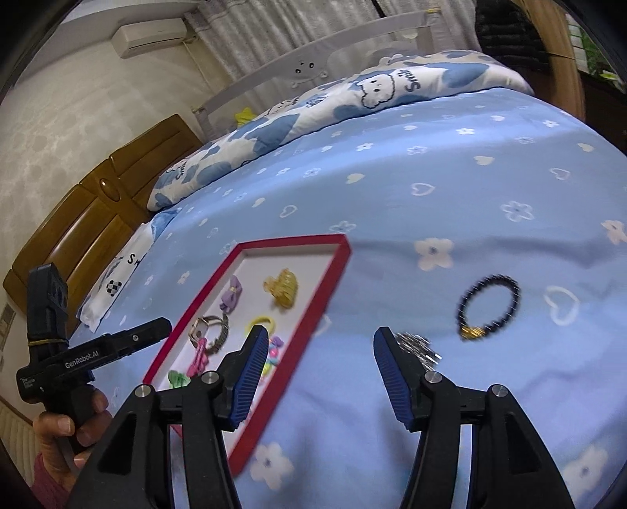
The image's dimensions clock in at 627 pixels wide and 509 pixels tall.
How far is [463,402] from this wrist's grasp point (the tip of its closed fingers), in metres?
0.083

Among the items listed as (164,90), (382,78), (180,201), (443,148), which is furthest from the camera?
(164,90)

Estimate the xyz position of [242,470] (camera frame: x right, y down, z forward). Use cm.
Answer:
(-6.6, 17.5, 14.8)

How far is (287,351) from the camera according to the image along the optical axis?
0.667 feet

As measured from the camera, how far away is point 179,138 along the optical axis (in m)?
1.420

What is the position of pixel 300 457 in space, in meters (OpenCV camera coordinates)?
(-0.013, 0.147, 0.146)

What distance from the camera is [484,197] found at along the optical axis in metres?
0.256

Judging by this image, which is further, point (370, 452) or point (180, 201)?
point (180, 201)

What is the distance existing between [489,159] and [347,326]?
1.189 feet

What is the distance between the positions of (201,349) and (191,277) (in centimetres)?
24.5

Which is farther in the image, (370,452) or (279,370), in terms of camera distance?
(279,370)

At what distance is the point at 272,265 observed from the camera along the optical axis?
35.4 cm

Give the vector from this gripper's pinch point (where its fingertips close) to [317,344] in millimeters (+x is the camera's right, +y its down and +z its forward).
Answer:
(-1, 37, 97)

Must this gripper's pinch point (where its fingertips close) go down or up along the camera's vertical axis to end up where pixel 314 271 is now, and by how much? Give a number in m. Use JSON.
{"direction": "up", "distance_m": 0.033}

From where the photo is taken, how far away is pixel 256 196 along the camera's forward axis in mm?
600

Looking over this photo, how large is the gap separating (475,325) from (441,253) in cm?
8.9

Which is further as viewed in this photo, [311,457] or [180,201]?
[180,201]

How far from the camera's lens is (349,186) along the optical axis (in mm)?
417

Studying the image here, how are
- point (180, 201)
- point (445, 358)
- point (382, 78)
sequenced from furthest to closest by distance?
point (180, 201), point (382, 78), point (445, 358)

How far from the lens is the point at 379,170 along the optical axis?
0.413 metres

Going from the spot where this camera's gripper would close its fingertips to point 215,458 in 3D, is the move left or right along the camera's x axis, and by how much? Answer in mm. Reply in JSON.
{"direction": "left", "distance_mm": 27}

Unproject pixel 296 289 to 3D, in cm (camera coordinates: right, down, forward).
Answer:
(-2.7, 2.5, 29.2)

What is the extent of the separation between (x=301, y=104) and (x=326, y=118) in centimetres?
20.9

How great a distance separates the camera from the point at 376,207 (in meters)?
0.343

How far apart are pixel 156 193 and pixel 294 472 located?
1.525 meters

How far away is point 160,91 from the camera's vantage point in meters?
1.259

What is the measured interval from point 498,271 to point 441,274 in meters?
0.060
